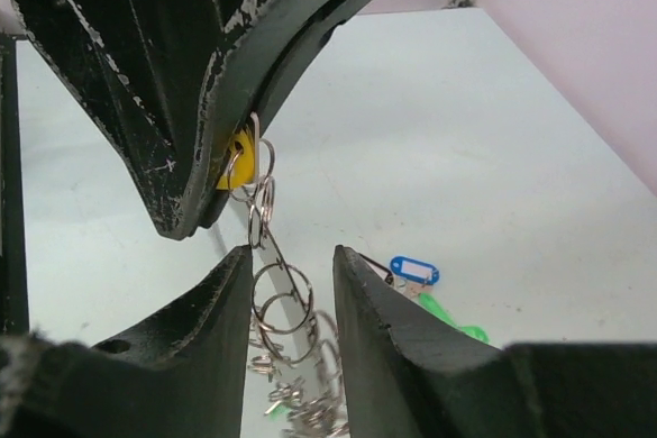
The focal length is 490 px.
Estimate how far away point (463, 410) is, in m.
0.044
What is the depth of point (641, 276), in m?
0.517
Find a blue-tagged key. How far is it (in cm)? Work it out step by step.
Location: (411, 268)
Edges: (391, 263), (438, 277)
Size in the image = √((438 − 391)² + (277 − 263)²) = 49 px
Real size ≈ 4.7 cm
Depth = focal length × real size ÷ size in the image = 490 × 4.7 ÷ 49 = 47.0 cm
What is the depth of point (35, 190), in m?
0.468
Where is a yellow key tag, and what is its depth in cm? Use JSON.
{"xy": [243, 170], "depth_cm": 12.7}
